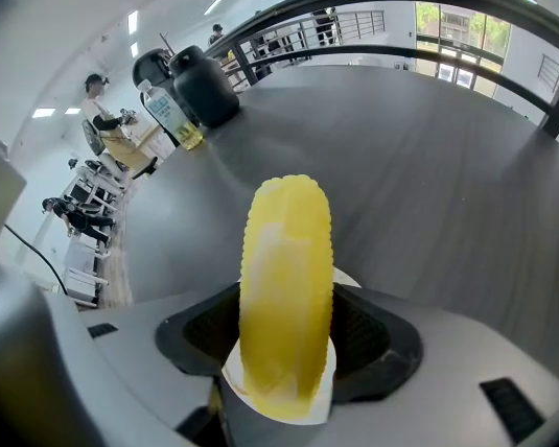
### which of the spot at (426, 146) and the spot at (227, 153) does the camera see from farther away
The spot at (227, 153)

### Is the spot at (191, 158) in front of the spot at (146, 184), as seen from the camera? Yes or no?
Yes

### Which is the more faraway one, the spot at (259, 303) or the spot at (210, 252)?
The spot at (210, 252)

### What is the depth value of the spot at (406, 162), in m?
0.150 m

